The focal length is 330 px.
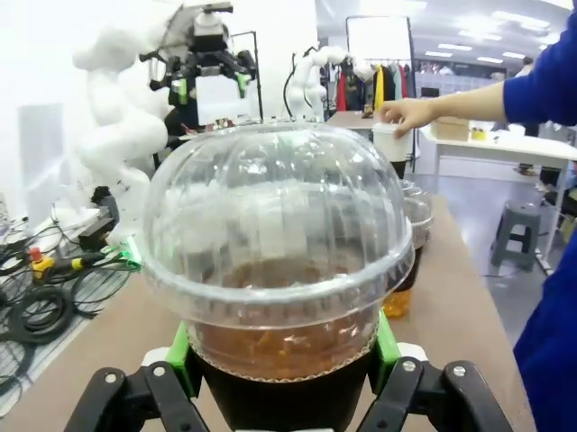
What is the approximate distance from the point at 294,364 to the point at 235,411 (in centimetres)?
4.0

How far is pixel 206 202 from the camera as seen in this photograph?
0.087m

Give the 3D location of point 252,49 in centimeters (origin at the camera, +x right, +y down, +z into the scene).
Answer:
(-29.5, -143.2, 239.0)

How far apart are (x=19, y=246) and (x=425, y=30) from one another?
562.0 cm

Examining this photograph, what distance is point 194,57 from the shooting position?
0.471m

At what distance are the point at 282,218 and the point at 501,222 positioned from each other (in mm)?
2313

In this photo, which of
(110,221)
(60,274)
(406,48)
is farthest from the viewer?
(406,48)

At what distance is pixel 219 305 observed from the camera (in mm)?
80

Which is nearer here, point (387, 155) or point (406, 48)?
point (387, 155)

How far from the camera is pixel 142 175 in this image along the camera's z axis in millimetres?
815

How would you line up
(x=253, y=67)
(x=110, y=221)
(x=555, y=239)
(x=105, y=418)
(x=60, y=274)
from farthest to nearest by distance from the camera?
(x=555, y=239), (x=110, y=221), (x=60, y=274), (x=253, y=67), (x=105, y=418)

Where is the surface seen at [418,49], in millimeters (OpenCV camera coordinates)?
(2113, -2867, 4506)

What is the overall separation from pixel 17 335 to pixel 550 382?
39.08 inches

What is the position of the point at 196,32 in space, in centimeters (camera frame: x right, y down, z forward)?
(-14.8, -31.0, 44.8)

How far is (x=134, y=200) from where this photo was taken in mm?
798

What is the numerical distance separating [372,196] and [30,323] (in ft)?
2.780

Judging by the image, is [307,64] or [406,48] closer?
[307,64]

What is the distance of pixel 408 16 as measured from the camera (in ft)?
12.915

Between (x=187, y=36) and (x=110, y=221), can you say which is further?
(x=110, y=221)

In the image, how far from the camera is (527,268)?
1.844 m

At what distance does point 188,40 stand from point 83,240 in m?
0.771

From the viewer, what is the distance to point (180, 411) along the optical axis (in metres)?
0.076

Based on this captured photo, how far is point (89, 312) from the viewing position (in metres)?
0.654
